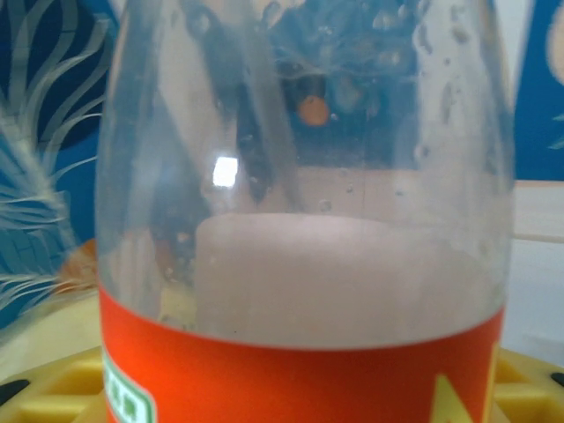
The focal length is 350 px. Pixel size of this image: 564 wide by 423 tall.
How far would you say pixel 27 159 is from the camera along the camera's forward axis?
307mm

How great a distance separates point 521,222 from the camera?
0.62 meters

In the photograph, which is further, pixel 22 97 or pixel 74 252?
pixel 74 252

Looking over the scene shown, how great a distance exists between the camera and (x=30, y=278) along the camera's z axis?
31.4 centimetres

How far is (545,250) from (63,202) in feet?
2.40

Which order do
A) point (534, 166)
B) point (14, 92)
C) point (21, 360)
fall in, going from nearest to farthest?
point (21, 360) → point (14, 92) → point (534, 166)

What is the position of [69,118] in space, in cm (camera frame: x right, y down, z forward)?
(-20.9, -9.1, 33.6)

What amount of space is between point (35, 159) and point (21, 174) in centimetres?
1.9

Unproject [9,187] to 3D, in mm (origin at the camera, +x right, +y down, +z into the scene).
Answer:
(-235, -20, 295)

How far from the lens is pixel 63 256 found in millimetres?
341

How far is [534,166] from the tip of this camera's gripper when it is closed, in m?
0.62

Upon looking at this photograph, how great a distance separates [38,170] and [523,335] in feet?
2.10

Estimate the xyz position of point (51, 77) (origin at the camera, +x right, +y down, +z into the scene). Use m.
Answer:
(-0.215, -0.124, 0.318)

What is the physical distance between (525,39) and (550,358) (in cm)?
42.9

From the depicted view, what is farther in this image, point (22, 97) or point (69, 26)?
point (69, 26)

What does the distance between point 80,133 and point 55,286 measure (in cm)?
15.4

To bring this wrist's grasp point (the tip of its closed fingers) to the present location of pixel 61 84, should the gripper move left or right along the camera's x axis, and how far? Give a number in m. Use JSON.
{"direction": "left", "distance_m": 0.213}

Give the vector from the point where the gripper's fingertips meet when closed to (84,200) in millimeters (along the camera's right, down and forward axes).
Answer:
(-207, -46, 262)

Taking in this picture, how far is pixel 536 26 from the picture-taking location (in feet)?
1.45

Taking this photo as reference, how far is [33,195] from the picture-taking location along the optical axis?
313mm

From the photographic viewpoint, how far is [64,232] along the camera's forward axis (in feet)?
1.12

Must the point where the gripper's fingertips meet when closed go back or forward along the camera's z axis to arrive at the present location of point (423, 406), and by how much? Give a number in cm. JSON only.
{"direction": "back", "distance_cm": 3.6}

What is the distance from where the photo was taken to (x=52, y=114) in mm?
322

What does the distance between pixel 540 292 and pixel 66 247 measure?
2.175 feet

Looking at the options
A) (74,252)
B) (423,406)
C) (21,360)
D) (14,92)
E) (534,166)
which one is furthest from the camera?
(534,166)

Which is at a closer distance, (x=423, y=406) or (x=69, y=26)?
(x=423, y=406)

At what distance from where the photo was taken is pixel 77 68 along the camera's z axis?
339mm
